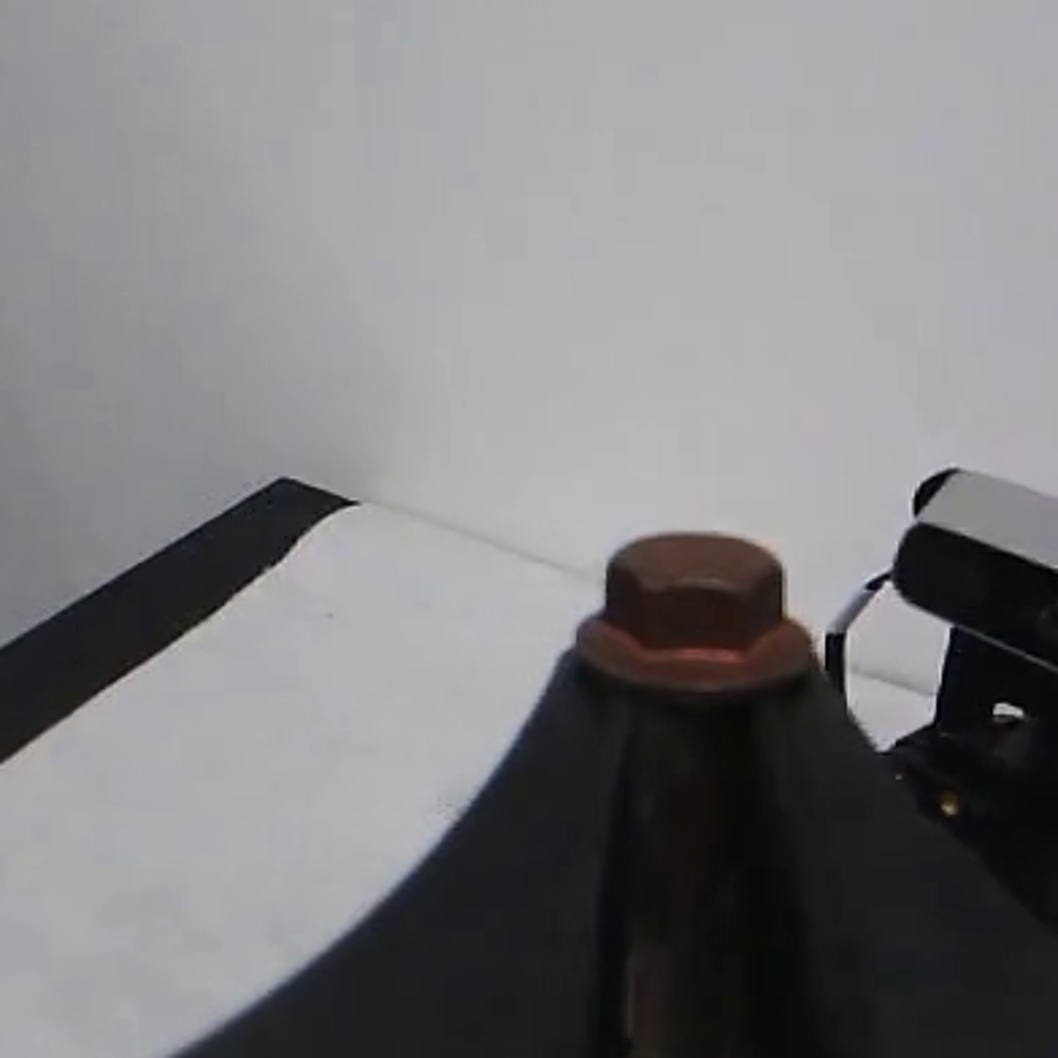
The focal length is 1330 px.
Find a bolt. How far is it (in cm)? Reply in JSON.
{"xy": [696, 610], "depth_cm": 10.7}
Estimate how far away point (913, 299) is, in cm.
66.9
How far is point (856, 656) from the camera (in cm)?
77.1
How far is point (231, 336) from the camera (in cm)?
81.8
